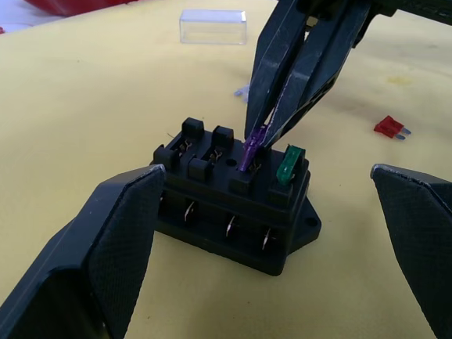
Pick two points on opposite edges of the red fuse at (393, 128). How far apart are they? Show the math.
Actual size ≈ 2.0 cm
Edge pixels: (379, 122), (406, 134)
Apparent size = sqrt((406 - 379)^2 + (134 - 122)^2) = 30 px
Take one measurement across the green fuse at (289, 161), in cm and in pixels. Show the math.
Actual size ≈ 1.6 cm
Edge pixels: (280, 183), (296, 146)
Apparent size = sqrt((296 - 280)^2 + (183 - 146)^2) = 40 px
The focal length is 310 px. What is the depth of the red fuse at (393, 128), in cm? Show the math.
Depth = focal length * actual size / apparent size = 310 * 2.0 / 30 = 20.7 cm
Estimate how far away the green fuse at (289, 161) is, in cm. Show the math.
Depth = focal length * actual size / apparent size = 310 * 1.6 / 40 = 12.4 cm
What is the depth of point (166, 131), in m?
0.191
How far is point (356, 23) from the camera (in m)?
0.122
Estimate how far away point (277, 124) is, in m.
0.120
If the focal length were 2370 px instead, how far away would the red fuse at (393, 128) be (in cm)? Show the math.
Depth = focal length * actual size / apparent size = 2370 * 2.0 / 30 = 158.0 cm
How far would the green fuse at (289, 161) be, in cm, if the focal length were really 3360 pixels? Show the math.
Depth = focal length * actual size / apparent size = 3360 * 1.6 / 40 = 134.4 cm
